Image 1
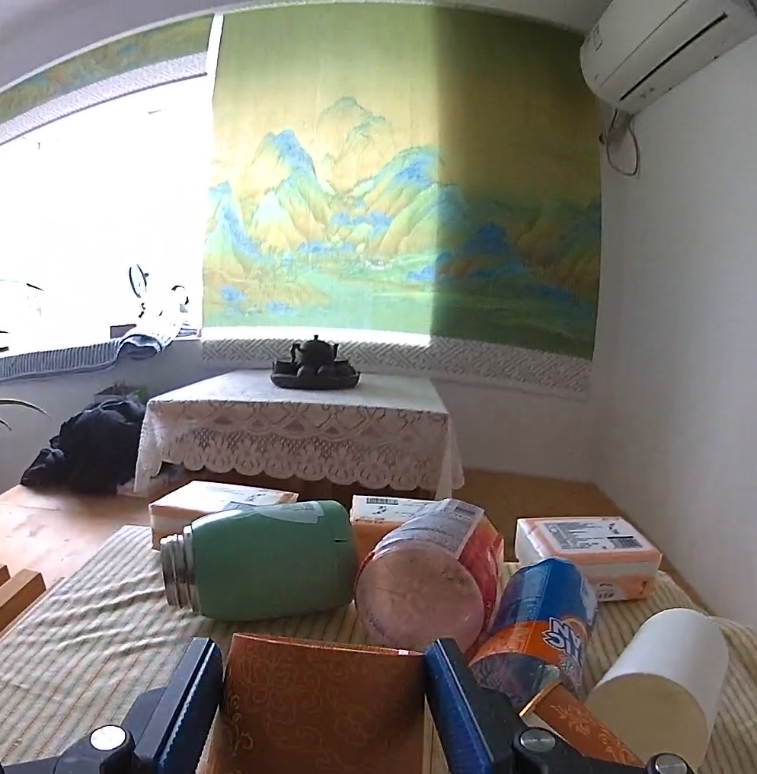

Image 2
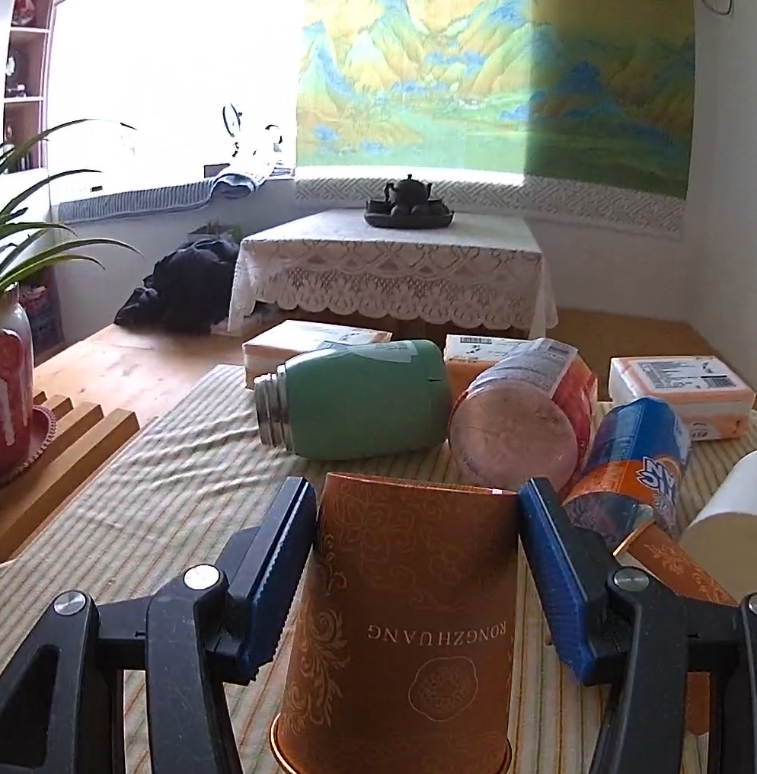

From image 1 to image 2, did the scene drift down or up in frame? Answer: up
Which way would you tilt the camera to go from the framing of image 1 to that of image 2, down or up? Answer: down
